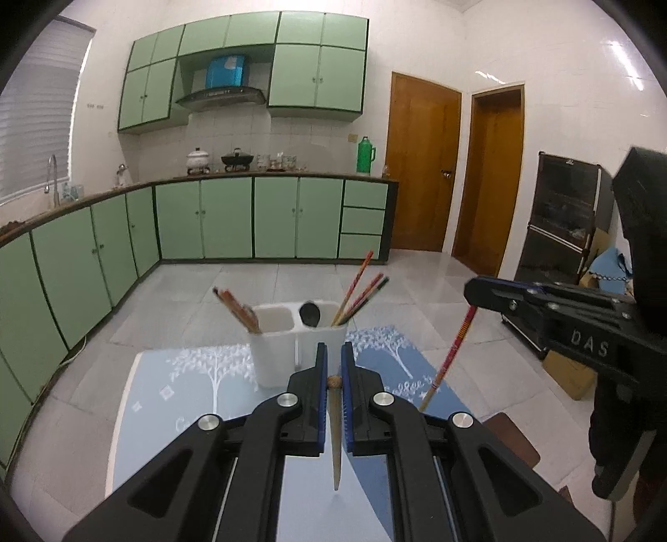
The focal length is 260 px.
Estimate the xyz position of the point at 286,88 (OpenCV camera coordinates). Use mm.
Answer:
(-384, -1586, 1608)

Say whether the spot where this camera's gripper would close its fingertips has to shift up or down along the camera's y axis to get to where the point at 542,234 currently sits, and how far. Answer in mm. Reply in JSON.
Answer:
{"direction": "up", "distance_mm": 332}

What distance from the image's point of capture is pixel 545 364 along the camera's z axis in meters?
1.104

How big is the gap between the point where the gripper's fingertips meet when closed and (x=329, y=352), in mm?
267

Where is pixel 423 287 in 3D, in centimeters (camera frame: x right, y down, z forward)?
(72.9, 3.9, 198.5)

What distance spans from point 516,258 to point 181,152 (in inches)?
133.07

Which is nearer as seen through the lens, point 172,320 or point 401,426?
point 401,426

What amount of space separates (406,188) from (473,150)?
95.6 cm

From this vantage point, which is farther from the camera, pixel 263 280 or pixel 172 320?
pixel 263 280

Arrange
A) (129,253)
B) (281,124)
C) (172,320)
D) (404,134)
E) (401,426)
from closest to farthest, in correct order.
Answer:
1. (401,426)
2. (172,320)
3. (129,253)
4. (281,124)
5. (404,134)

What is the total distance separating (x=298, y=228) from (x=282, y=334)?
6.016ft

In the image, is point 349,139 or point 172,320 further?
point 349,139

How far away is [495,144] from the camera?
2.036 m

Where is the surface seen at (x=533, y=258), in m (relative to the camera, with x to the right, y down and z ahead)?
(1.303, -0.162, 1.284)

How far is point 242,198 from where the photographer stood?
1.905m

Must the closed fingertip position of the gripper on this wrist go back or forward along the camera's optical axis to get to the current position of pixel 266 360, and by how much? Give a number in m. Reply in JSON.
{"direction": "forward", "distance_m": 0.228}

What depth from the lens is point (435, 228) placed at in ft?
9.291

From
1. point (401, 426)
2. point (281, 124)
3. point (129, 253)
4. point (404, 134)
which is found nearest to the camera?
point (401, 426)

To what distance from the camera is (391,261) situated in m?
2.469

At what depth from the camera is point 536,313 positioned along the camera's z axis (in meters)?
0.092

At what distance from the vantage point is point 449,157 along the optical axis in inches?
96.82

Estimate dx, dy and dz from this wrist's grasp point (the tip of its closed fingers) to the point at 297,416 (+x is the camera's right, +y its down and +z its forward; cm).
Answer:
(-1.1, 0.8, -5.7)

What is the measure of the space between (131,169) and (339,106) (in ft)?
7.230

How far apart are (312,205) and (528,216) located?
1838 mm

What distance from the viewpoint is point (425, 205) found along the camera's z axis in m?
2.690

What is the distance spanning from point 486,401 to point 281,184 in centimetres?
199.3

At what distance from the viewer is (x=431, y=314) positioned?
5.285 feet
